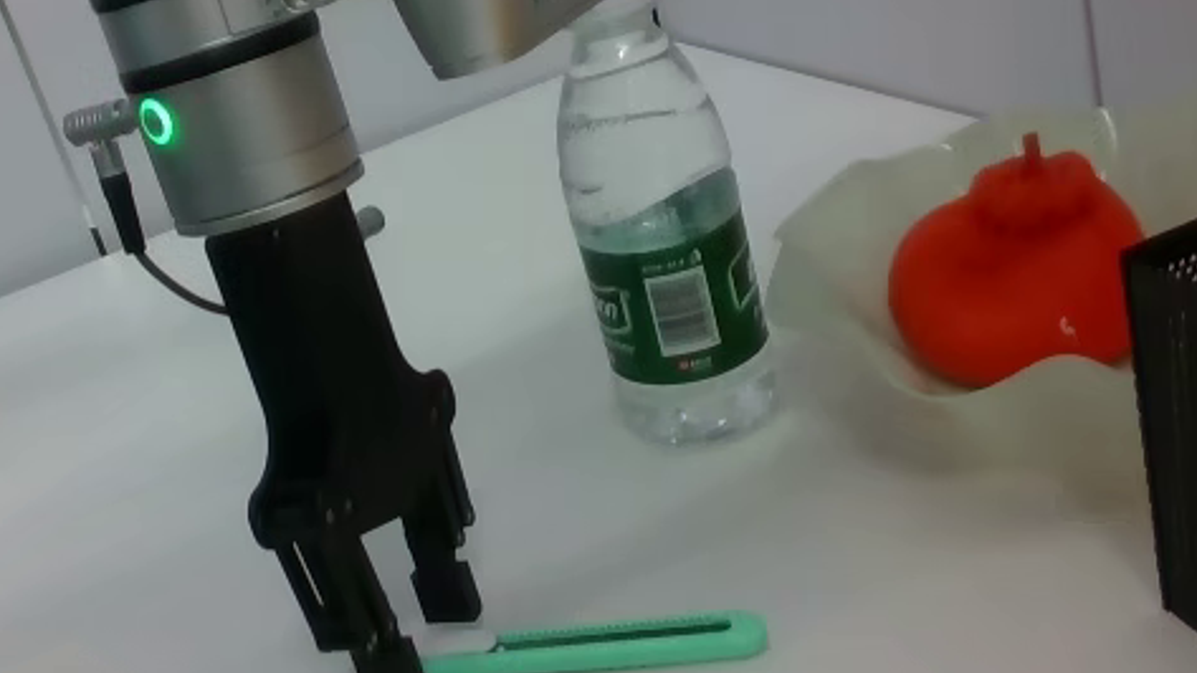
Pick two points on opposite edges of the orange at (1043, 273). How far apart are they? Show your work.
Physical size ≈ 8.7 cm
Endpoints: (926, 370), (1127, 205)
Size in pixels = √((1127 − 926)² + (370 − 205)²) = 260 px
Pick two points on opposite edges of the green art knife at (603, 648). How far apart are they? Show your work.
Physical size ≈ 10.5 cm
Endpoints: (423, 666), (766, 632)
Size in pixels = √((766 − 423)² + (666 − 632)²) = 345 px
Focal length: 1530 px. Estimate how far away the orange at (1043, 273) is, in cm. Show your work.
Depth = focal length × physical size ÷ size in pixels = 1530 × 8.7 ÷ 260 = 51.2 cm
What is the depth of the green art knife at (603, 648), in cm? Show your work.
Depth = focal length × physical size ÷ size in pixels = 1530 × 10.5 ÷ 345 = 46.6 cm
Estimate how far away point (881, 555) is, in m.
0.475
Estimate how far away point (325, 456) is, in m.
0.428
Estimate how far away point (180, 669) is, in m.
0.526
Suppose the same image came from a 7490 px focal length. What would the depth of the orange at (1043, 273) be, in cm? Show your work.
Depth = focal length × physical size ÷ size in pixels = 7490 × 8.7 ÷ 260 = 250.6 cm
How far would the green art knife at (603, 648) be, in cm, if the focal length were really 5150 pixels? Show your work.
Depth = focal length × physical size ÷ size in pixels = 5150 × 10.5 ÷ 345 = 156.7 cm
